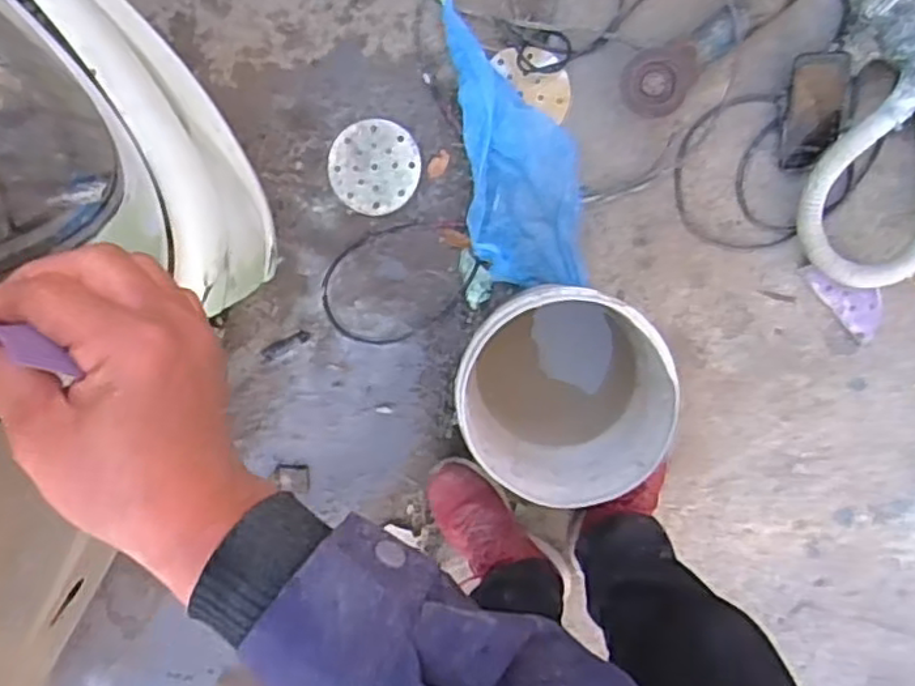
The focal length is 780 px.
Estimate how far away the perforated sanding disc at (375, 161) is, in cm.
118.5
